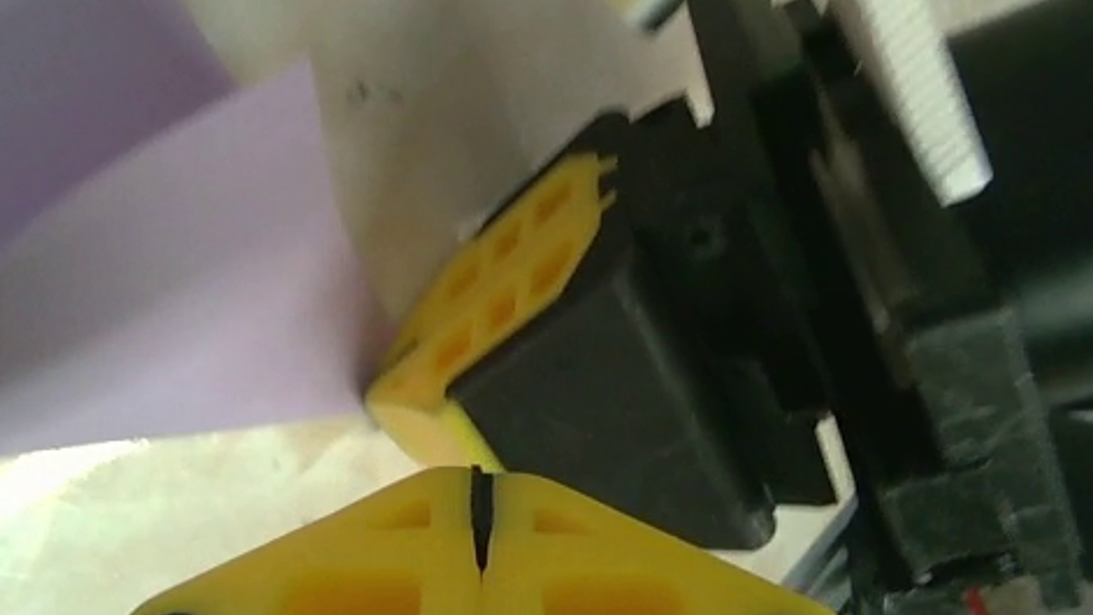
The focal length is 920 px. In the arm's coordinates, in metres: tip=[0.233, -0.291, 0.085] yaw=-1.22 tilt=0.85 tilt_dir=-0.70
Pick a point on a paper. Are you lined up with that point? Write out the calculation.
Paper: at (191, 295)
Spot straight below the gripper: (166, 378)
Gap right in the image ~ 0.004 m
Gap up in the image ~ 0.013 m
Image right, in the arm's axes = (cos(yaw), sin(yaw)) = (cos(-1.22), sin(-1.22)) = (0.344, -0.939)
Image up, in the arm's axes = (-sin(yaw), cos(yaw)) = (0.939, 0.344)
Move = gap right * image right + gap up * image up = 0.004 * (0.344, -0.939) + 0.013 * (0.939, 0.344) = (0.014, 0.001) m
New position = tip + move = (0.233, -0.291) + (0.014, 0.001) = (0.247, -0.290) m
Length of the move = sqrt(0.014**2 + 0.001**2) = 0.014 m
Lined up (within 0.02 m)? 0.014 < 0.02, so yes
